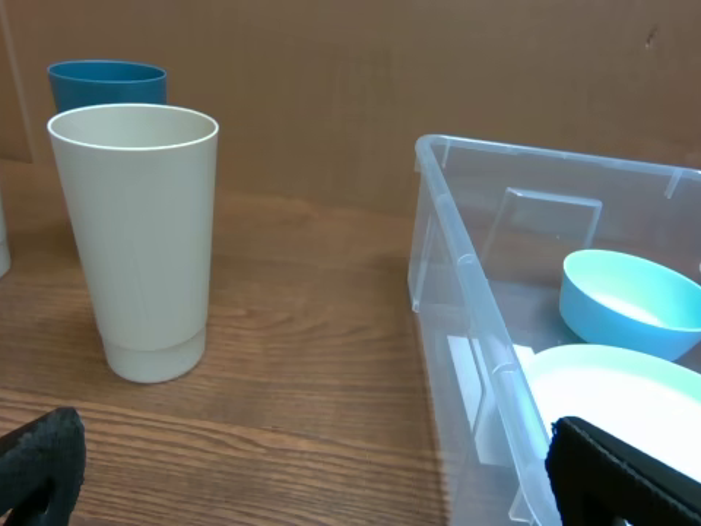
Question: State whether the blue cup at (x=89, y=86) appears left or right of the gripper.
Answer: left

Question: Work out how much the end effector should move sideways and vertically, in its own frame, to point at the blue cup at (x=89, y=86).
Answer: 16.8 centimetres to the left and 3.7 centimetres up

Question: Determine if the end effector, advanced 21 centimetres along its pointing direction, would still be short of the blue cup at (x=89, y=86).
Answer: yes

